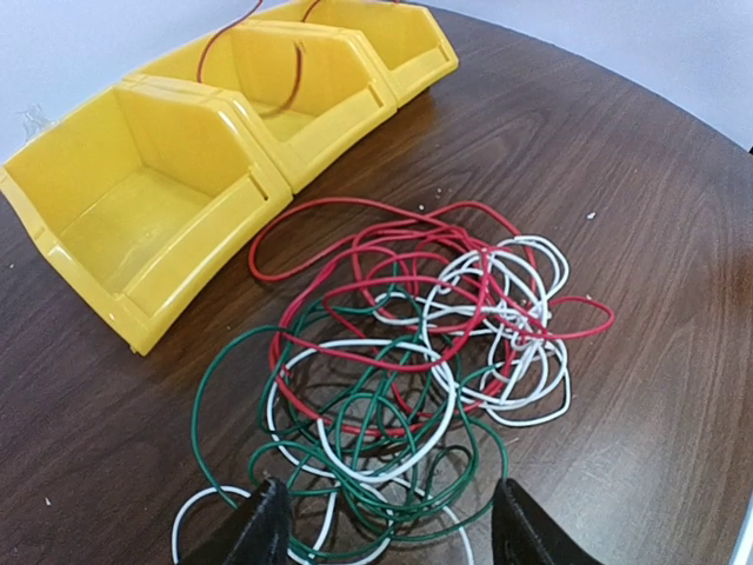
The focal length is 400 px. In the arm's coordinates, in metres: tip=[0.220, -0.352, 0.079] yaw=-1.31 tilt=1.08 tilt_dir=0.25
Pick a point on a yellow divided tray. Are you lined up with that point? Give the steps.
Yellow divided tray: at (150, 185)
Spot straight below the gripper: (385, 519)
Offset right in the image ~ -0.184 m
Offset up in the image ~ 0.210 m
Image right, in the arm's axes = (cos(yaw), sin(yaw)) = (cos(-1.31), sin(-1.31)) = (0.258, -0.966)
Image up, in the arm's axes = (-sin(yaw), cos(yaw)) = (0.966, 0.258)
Move = offset right * image right + offset up * image up = -0.184 * (0.258, -0.966) + 0.210 * (0.966, 0.258) = (0.155, 0.232) m
Target = tip + move = (0.220, -0.352) + (0.155, 0.232) = (0.375, -0.120) m
Length of the move = sqrt(0.155**2 + 0.232**2) = 0.279 m
Lined up (within 0.02 m)? 0.279 >= 0.02, so no
